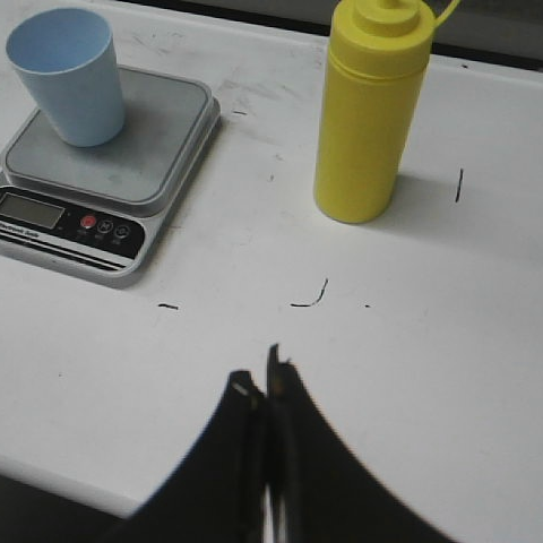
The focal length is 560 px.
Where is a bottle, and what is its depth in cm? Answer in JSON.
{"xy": [379, 44], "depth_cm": 31.8}
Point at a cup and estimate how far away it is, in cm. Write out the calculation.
Location: (60, 51)
Endpoints: (24, 86), (117, 70)
Size in the image = √((117 - 24)² + (86 - 70)²) = 94 px
Actual size ≈ 6.6 cm
Depth = focal length · actual size / size in the image = 560 · 6.6 / 94 = 39.3 cm
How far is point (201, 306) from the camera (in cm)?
41.7
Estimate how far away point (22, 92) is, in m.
0.555
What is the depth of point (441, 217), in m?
0.458
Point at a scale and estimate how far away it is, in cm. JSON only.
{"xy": [83, 212], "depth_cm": 43.9}
